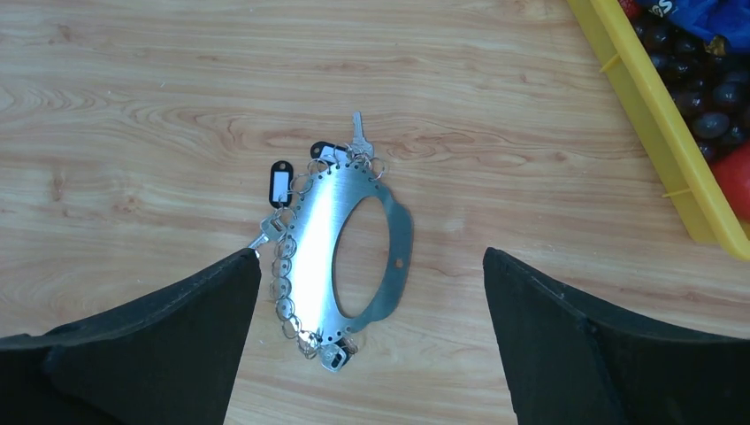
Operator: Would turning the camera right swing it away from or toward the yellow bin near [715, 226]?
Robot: toward
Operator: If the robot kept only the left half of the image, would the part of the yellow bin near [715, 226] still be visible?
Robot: no
